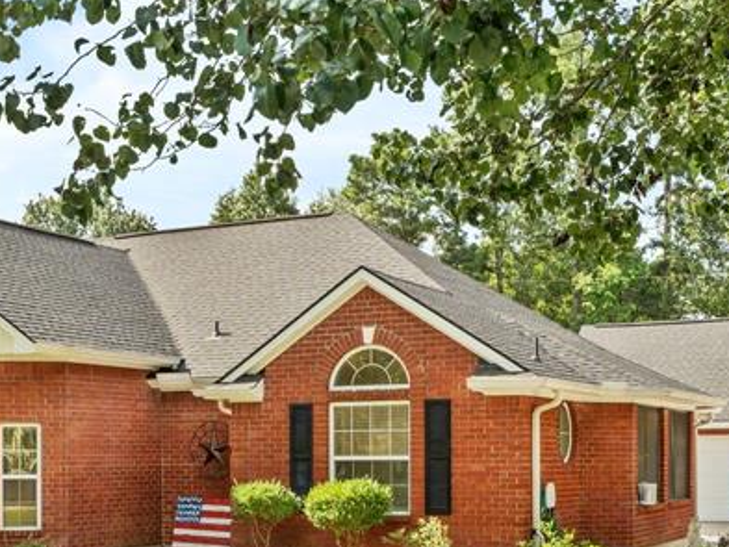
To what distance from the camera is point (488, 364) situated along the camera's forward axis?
16548 millimetres

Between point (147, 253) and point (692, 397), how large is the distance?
1062 centimetres

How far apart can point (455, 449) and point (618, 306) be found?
3655 centimetres

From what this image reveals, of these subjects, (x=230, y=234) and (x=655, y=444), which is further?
(x=230, y=234)

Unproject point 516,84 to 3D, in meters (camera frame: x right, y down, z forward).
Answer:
(0.60, -0.76, 5.19)

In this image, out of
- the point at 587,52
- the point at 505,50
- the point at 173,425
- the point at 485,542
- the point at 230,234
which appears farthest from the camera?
the point at 230,234

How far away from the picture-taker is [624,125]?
8423 mm

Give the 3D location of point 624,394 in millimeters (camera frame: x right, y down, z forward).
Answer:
(3593, 1712, 17958)

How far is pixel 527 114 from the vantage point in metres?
8.58

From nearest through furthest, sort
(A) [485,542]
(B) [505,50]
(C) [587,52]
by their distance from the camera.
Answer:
(B) [505,50], (C) [587,52], (A) [485,542]

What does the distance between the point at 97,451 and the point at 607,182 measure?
12.0 m

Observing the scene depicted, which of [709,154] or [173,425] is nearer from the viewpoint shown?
[709,154]

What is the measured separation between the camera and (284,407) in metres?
17.8

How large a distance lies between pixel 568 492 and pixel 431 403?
2620mm

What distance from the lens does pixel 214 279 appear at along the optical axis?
22.8 metres

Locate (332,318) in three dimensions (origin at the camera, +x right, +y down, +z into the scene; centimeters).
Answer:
(-47, 64, 1772)

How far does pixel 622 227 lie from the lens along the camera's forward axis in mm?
8231

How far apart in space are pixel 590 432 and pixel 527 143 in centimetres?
1101

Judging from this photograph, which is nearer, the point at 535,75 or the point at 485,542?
the point at 535,75

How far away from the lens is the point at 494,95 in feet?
16.4

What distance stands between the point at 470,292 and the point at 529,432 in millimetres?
6076

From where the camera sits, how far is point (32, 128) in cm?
520

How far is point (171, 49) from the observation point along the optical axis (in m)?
5.42
